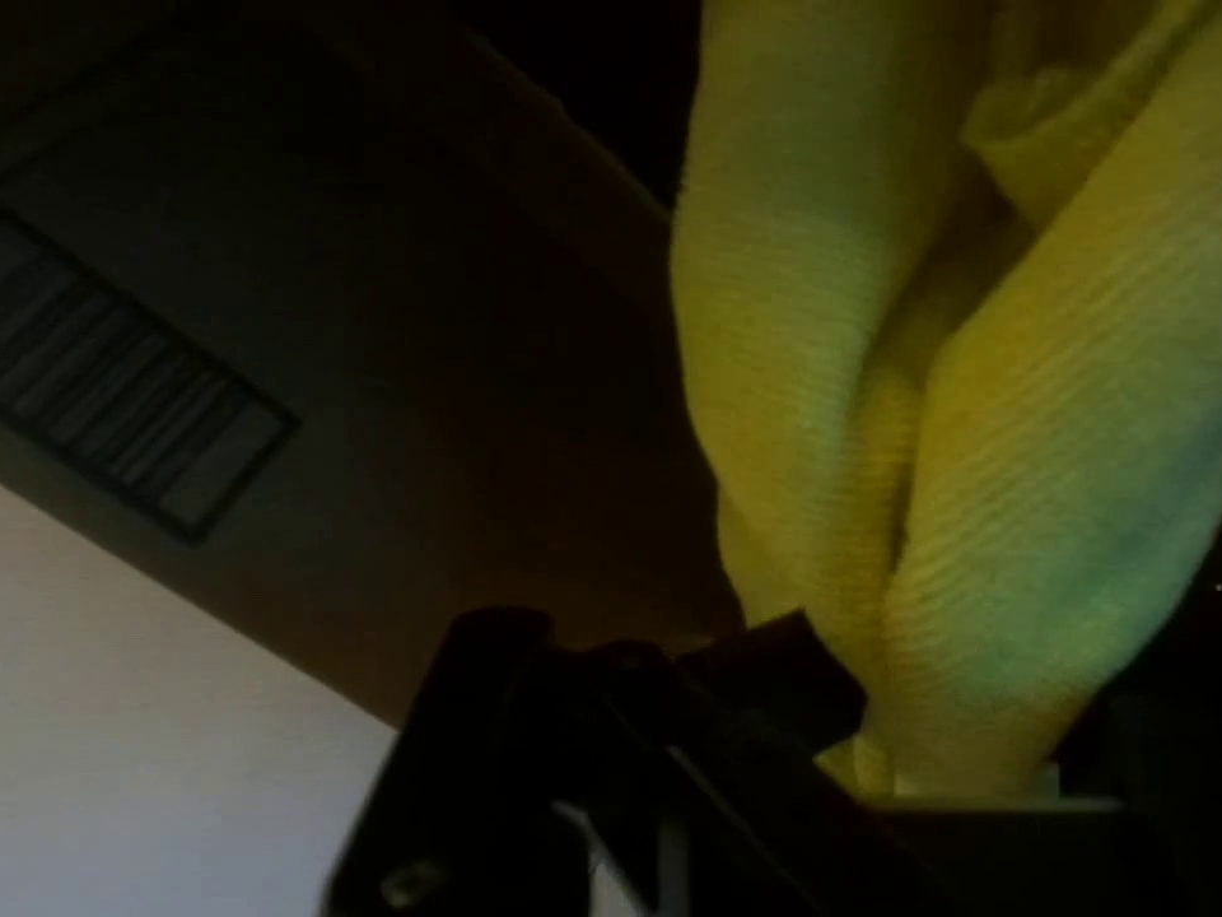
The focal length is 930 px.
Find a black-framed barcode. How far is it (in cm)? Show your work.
Pixel: (99, 382)
Edge pixels: (25, 438), (121, 291)
Size in pixels = sqrt((121 - 25)**2 + (438 - 291)**2) = 176 px
True size ~ 4.0 cm
Depth = focal length * true size / size in pixels = 930 * 4.0 / 176 = 21.1 cm
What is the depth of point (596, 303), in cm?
31.3
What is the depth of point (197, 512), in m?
0.218
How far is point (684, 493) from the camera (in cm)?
31.5
